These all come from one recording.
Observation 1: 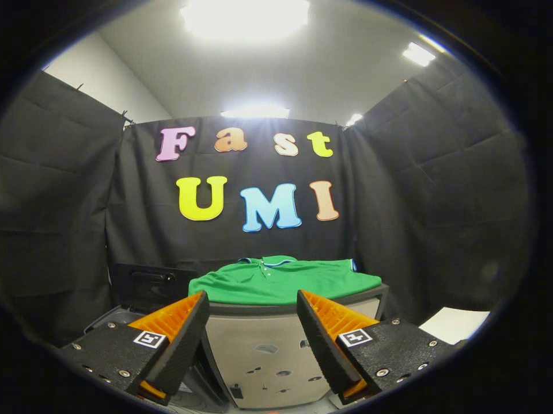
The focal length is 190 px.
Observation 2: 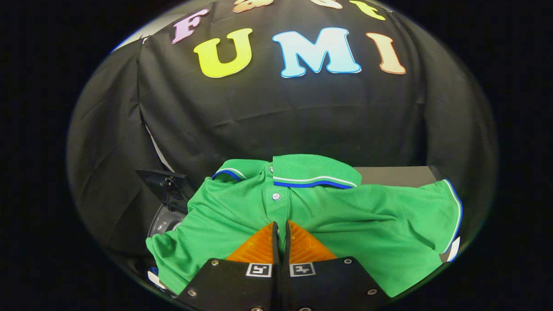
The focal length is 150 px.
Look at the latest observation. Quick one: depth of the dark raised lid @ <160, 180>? 33.3 centimeters.
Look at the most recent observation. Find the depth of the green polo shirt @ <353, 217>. 12.2 centimeters.
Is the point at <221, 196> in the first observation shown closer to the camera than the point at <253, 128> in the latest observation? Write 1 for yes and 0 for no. 0
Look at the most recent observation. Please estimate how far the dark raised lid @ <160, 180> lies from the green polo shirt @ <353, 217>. 47.0 centimeters.
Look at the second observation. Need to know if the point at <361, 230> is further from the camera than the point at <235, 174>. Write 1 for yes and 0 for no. 0
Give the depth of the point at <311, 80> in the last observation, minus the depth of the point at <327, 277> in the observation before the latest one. 16.3 centimeters.
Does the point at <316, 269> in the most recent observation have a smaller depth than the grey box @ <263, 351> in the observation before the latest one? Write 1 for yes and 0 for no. 1
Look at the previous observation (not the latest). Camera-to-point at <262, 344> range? 28.5 centimeters.
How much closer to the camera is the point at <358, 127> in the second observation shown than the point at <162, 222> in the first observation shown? 35.0 centimeters.
